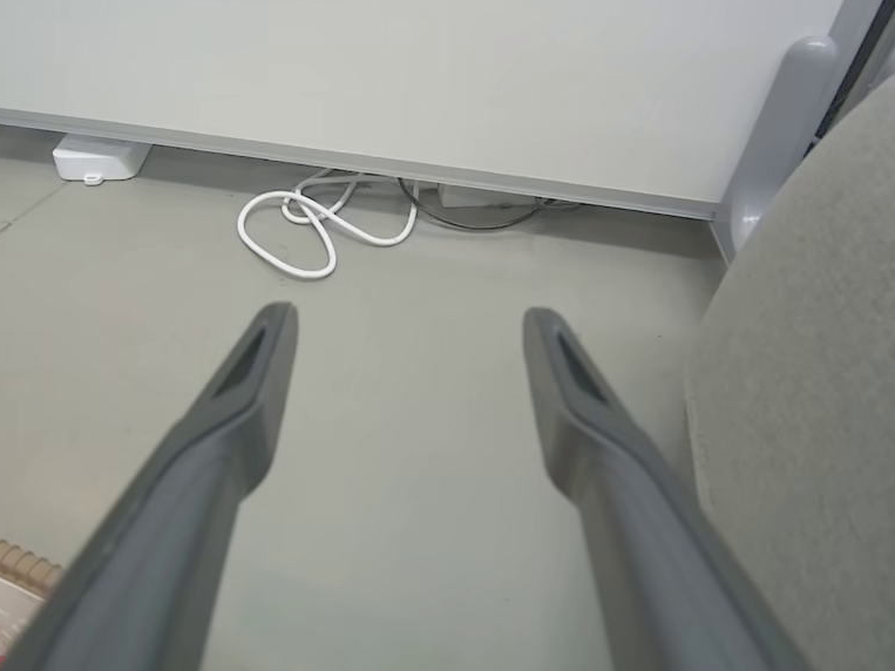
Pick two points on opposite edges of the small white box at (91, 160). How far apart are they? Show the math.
Physical size ≈ 9.9 cm
Edges: (53, 155), (141, 167)
Size in the image = √((141 - 53)² + (167 - 155)²) = 89 px
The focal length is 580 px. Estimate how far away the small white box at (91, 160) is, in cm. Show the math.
Distance = focal length × physical size / size in the image = 580 × 9.9 / 89 = 64.5 cm
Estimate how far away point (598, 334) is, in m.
0.532
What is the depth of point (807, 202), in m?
0.245
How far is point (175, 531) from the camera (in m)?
0.065
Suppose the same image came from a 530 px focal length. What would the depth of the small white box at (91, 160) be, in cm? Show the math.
Distance = focal length × physical size / size in the image = 530 × 9.9 / 89 = 59.0 cm
